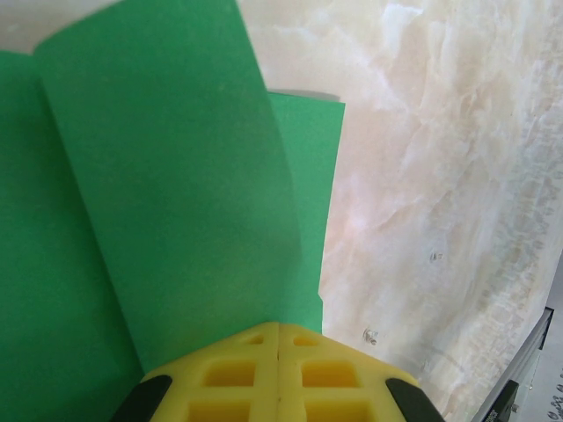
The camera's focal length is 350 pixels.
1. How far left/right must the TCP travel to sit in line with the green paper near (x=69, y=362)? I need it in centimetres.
Approximately 3.8 centimetres to the left.
